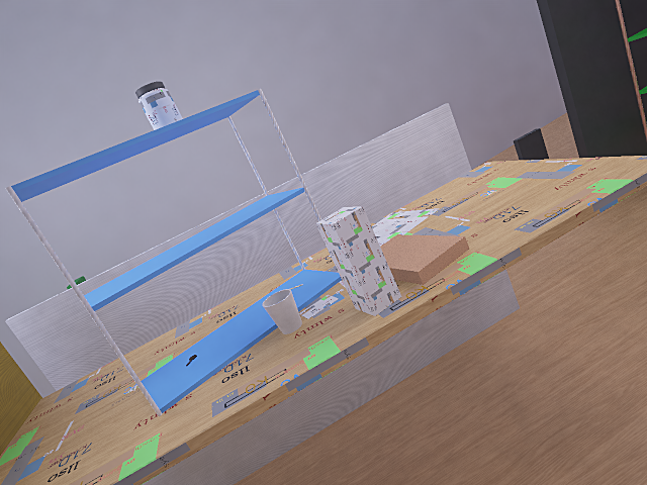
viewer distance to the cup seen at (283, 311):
89.5 cm
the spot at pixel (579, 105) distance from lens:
217.5 cm
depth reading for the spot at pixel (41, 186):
79.4 cm
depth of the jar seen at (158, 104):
91.5 cm
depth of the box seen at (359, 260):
79.9 cm
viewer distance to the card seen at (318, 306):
97.9 cm
